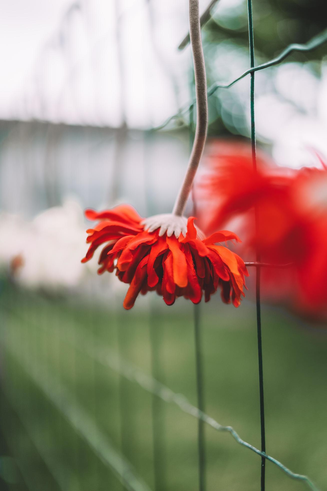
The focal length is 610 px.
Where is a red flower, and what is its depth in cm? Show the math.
Position in the image: (166, 259)
Opposite edges: (87, 237), (243, 282)
Apparent size = √((243 - 87)² + (282 - 237)²) = 162 px
Physical size ≈ 7.8 cm
Distance = focal length · physical size / apparent size = 610 · 7.8 / 162 = 29.4 cm
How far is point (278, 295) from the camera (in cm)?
23.5
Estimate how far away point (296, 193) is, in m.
0.223
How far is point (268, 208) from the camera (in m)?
0.224
